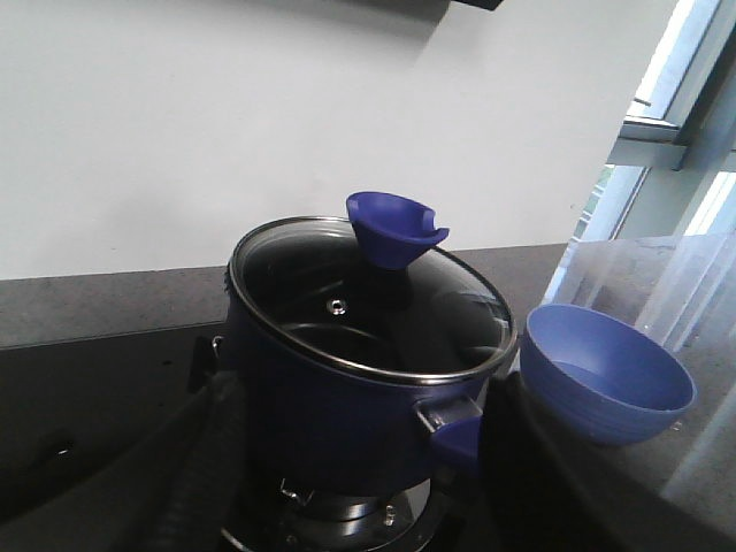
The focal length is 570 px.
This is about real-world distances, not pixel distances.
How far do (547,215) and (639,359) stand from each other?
1.184ft

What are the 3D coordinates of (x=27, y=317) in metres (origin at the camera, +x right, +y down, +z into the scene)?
(-0.267, 0.051, 0.447)

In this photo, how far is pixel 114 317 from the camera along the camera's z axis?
0.473 m

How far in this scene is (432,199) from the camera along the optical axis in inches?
27.87

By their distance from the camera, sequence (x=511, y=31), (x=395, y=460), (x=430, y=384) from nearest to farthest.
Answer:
(x=430, y=384)
(x=395, y=460)
(x=511, y=31)

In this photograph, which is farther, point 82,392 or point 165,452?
point 82,392

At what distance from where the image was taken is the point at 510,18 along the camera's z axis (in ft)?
2.043

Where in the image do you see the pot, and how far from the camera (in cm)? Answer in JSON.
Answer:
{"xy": [346, 392], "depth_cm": 26.3}

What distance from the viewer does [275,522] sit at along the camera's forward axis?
33.5 centimetres

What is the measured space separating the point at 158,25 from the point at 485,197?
46.2cm

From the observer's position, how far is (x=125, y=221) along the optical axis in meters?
0.510

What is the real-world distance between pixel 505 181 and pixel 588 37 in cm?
19.7

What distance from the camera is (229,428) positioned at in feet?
0.313

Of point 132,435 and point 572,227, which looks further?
point 572,227

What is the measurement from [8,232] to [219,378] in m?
0.445

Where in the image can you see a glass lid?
[368,304]

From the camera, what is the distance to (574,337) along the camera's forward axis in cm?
56.7

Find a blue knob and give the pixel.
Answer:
[393,225]

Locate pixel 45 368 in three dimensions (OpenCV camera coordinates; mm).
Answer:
(-228, 82, 404)

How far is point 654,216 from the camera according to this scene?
1.751 meters
